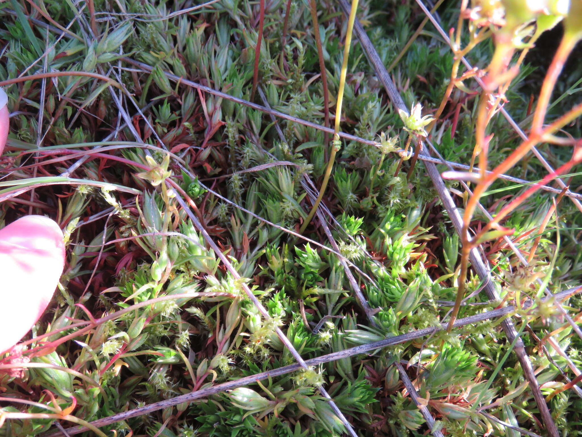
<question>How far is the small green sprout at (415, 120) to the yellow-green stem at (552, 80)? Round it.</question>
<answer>5 cm.</answer>
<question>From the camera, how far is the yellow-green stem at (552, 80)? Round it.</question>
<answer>7 cm.</answer>
